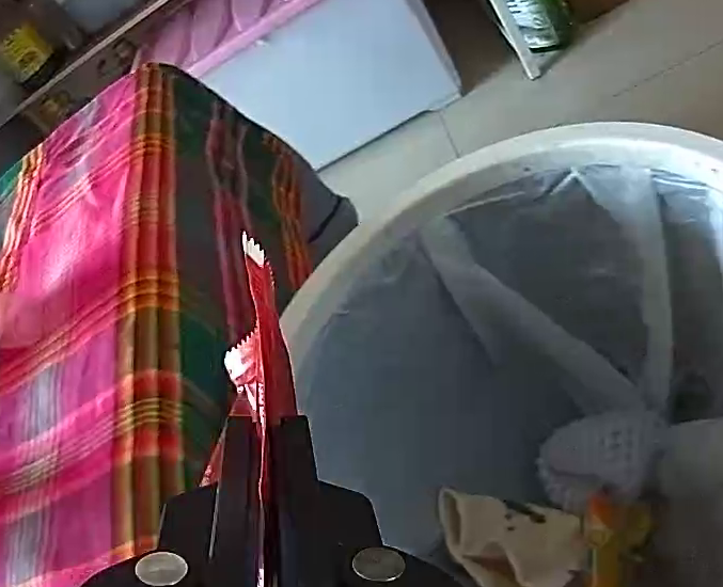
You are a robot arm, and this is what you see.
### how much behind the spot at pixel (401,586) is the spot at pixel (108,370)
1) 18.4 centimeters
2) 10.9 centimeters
1)

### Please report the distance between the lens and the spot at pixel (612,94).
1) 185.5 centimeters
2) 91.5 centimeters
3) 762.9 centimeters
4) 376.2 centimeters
2)

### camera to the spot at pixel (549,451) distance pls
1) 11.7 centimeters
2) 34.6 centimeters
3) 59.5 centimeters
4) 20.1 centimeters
2)

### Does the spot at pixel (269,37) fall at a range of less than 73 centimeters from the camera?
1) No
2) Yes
1)

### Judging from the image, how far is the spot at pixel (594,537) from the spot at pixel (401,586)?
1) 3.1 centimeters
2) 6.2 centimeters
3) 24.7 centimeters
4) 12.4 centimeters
3)

